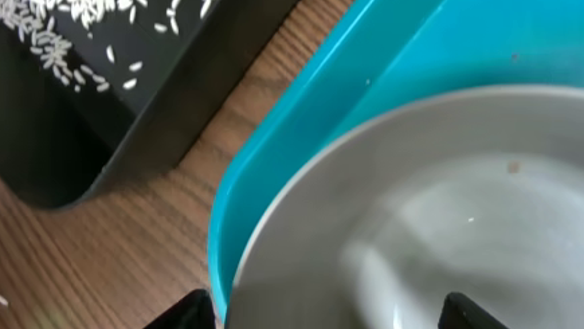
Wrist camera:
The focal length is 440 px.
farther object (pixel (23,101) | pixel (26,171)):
pixel (23,101)
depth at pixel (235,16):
0.121 meters
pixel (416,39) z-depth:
0.129 meters
